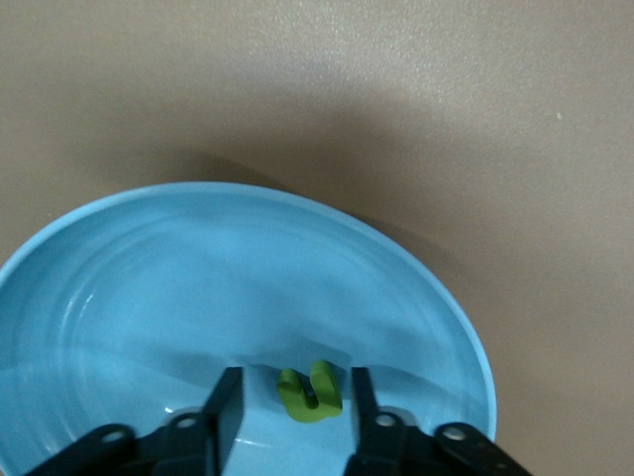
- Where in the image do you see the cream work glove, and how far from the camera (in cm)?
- No cream work glove in view, so I can't say.
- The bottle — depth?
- This photo doesn't show any bottle.
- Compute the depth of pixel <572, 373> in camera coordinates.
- around 16.2 cm
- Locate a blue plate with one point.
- <149, 258>
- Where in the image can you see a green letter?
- <310, 392>
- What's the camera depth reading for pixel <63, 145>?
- around 13.7 cm
